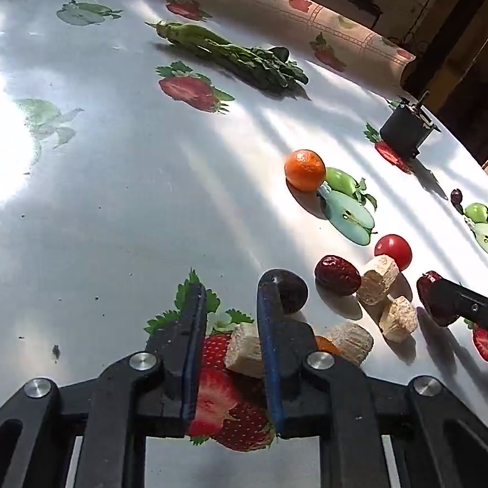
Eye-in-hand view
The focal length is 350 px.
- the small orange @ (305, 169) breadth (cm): 3
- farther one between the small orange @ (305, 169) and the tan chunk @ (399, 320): small orange
